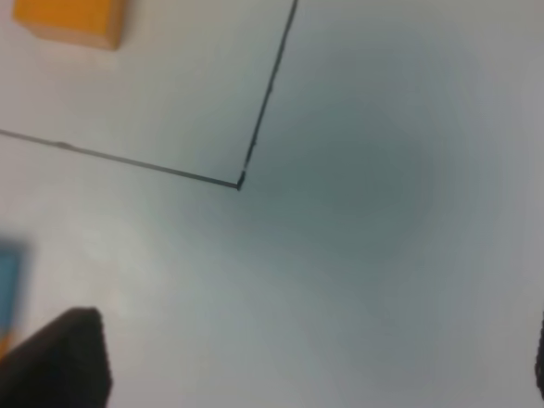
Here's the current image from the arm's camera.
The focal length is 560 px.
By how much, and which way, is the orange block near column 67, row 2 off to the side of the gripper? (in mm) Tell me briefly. For the orange block near column 67, row 2: 102 millimetres to the left.
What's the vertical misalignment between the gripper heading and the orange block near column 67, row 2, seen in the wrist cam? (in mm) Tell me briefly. 51 millimetres up in the wrist view.
